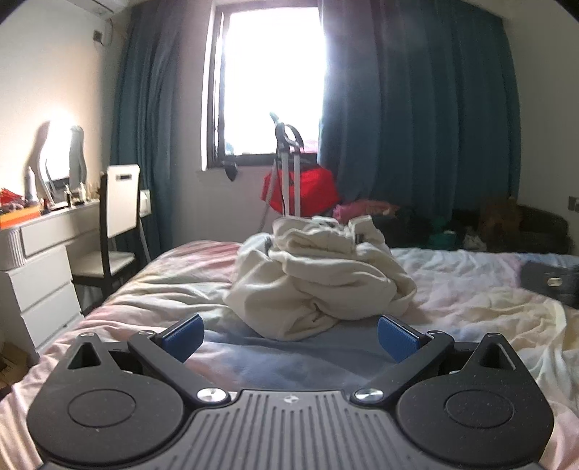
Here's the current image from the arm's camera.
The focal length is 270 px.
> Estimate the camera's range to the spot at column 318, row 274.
Somewhere near 0.4 meters.
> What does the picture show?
A black two-jawed gripper faces a bed with a crumpled pale cloth on it, in a room with a tall window, dark blue curtains, a chair and a white cabinet.
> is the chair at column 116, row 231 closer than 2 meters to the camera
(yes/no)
yes
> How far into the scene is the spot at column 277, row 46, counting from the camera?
Approximately 1.6 meters.
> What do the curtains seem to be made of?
Woven fabric
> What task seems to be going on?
The gripper seems to be approaching the bed to handle the bunched-up cloth.
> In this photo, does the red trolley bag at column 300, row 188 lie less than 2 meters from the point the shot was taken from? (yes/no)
yes
